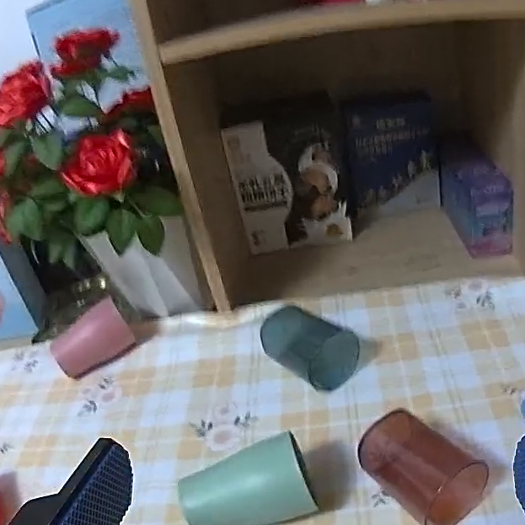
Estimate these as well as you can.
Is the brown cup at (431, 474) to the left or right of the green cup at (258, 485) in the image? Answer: right
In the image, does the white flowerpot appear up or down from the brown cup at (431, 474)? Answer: up
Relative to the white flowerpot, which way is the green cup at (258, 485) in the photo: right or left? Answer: right
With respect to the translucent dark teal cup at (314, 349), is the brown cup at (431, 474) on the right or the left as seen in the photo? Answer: right
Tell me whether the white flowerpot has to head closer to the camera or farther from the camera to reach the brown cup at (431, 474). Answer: closer
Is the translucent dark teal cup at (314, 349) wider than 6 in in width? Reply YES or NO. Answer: NO
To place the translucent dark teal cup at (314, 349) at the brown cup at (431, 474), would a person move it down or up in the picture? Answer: down
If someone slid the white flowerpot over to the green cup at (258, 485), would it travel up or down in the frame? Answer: down
